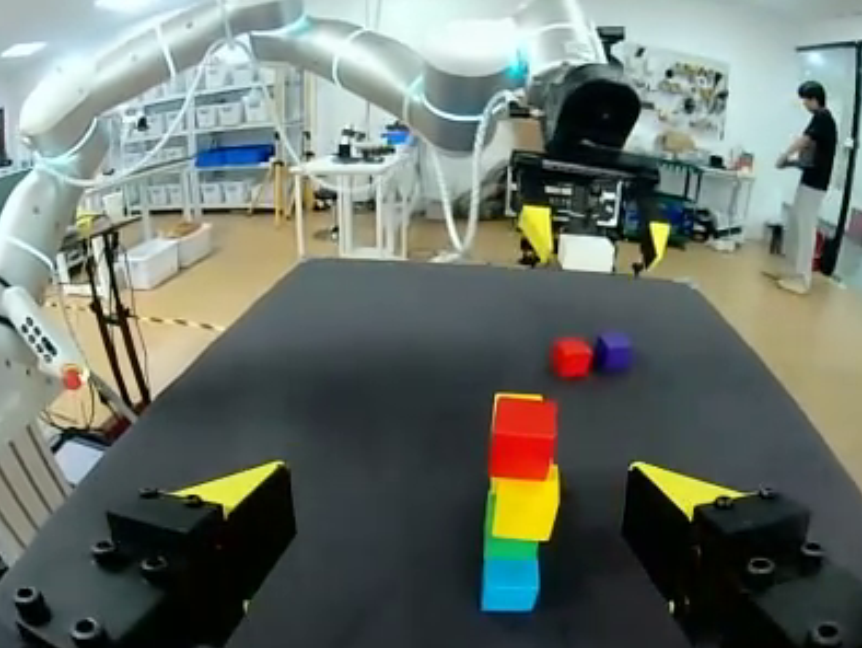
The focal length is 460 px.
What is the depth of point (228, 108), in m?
3.895
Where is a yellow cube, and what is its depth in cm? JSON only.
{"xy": [528, 504], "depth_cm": 20.7}
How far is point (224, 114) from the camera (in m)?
3.922
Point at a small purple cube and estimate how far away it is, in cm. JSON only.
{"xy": [615, 346], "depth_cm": 48.1}
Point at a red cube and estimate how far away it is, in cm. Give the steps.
Location: (528, 423)
Endpoints: (519, 479), (527, 400)
Apparent span = sqrt((527 - 519)**2 + (479 - 400)**2) = 79 px
Real span ~ 3.9 cm
Depth = focal length * real span / apparent span = 460 * 3.9 / 79 = 22.7 cm
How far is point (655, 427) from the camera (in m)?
0.397
